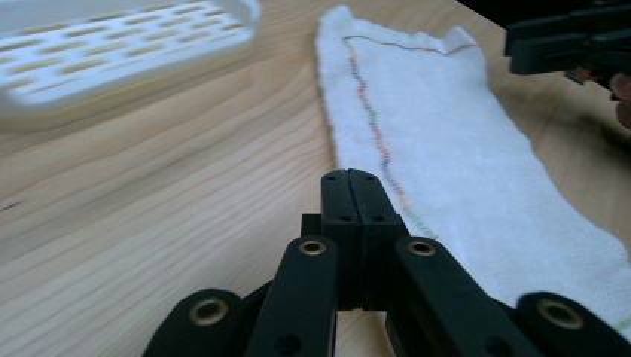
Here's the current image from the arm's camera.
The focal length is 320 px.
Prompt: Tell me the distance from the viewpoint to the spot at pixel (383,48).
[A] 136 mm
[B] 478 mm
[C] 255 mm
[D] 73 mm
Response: [C] 255 mm

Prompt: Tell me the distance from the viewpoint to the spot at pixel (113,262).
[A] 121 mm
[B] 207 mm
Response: [A] 121 mm

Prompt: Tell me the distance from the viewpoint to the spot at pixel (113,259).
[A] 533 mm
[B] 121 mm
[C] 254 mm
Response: [B] 121 mm

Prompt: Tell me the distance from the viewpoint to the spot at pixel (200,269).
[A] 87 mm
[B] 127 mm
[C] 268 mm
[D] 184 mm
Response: [B] 127 mm

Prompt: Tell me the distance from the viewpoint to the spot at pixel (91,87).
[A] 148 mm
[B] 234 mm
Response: [A] 148 mm

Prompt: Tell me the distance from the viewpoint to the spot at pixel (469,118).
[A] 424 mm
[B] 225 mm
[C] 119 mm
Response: [B] 225 mm

